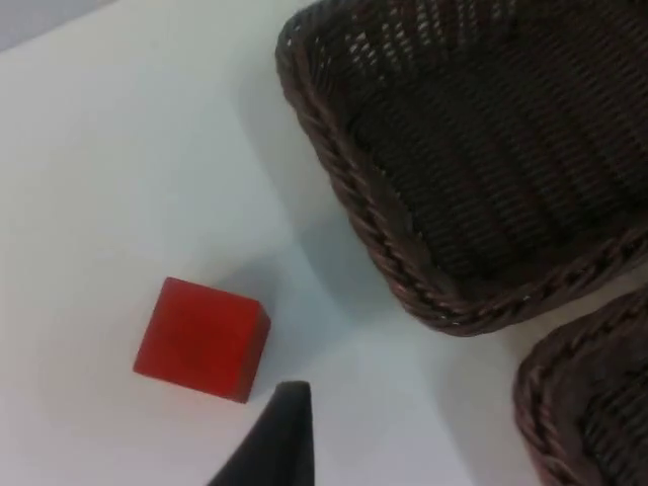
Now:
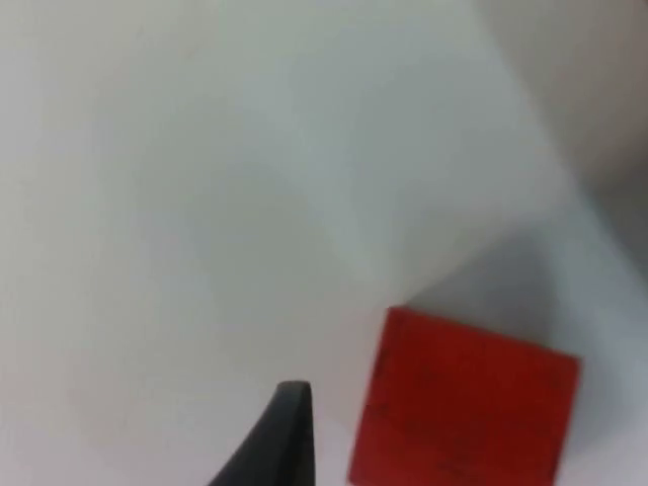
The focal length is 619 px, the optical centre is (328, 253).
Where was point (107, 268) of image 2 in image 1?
[3, 272]
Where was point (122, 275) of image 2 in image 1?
[12, 276]
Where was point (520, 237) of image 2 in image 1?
[260, 259]
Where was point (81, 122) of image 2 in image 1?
out of view
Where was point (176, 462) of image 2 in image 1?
[34, 393]
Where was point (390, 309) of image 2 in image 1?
[167, 277]
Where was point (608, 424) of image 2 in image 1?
[298, 362]
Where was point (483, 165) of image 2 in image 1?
[243, 219]
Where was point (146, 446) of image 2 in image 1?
[15, 383]
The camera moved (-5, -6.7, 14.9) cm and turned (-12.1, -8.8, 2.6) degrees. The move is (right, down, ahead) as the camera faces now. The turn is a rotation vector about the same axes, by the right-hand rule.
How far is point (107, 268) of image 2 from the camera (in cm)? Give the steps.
In image 1: (3, 272)
Lens distortion: small
Corrected for the turn = (3, 272) rotated by (12.1, 8.8, -2.6) degrees = (111, 155)
Disparity in y = 155 - 268 = -113 px
Pixels from centre = 155 - 253 = -98 px
Depth = (focal length × move down - pixels from centre × move ahead) / disparity = (619 × (-6.7) - (-98) × 14.9) / (-113) = (-4147.3 - (-1460.2)) / (-113) = -2687.1 / (-113) = 23.8 cm
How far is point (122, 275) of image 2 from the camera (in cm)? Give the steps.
In image 1: (12, 276)
Lens distortion: small
Corrected for the turn = (12, 276) rotated by (12.1, 8.8, -2.6) degrees = (120, 158)
Disparity in y = 158 - 275 = -117 px
Pixels from centre = 158 - 253 = -95 px
Depth = (focal length × move down - pixels from centre × move ahead) / disparity = (619 × (-6.7) - (-95) × 14.9) / (-117) = (-4147.3 - (-1415.5)) / (-117) = -2731.8 / (-117) = 23.3 cm
